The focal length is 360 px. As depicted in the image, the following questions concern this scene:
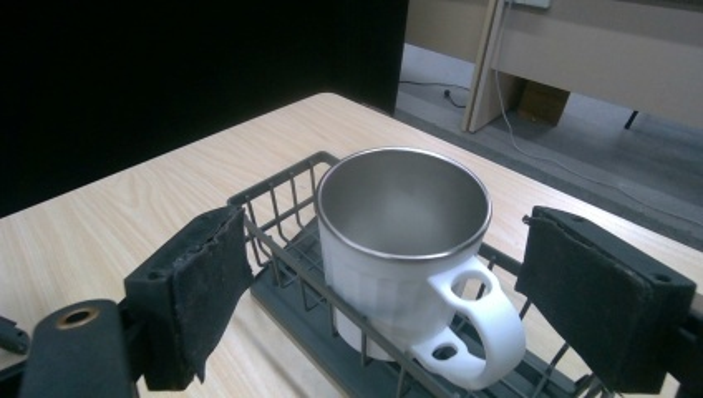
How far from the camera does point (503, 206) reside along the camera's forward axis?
0.397 meters

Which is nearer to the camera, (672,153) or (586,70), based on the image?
(586,70)

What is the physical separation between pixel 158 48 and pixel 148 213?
22.20 inches

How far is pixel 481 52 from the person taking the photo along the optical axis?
152.3 cm

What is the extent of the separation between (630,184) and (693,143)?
0.588 metres

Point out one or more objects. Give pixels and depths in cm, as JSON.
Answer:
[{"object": "handle", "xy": [479, 327], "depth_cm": 14.2}]

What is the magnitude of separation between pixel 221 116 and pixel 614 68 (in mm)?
1330

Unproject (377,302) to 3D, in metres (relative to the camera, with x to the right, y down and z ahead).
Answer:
(0.012, 0.049, 0.171)

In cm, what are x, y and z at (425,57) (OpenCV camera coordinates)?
(53.8, -102.5, 260.4)

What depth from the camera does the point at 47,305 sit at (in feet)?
0.987

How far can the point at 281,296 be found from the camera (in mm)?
288

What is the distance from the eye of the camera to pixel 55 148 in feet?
2.375

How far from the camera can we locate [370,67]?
1.361 meters

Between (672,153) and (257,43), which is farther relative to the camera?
(672,153)

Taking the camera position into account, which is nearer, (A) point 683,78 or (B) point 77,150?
(B) point 77,150

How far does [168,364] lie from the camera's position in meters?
0.066

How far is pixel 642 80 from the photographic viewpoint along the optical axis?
1.219 meters

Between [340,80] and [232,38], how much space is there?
45.6 centimetres
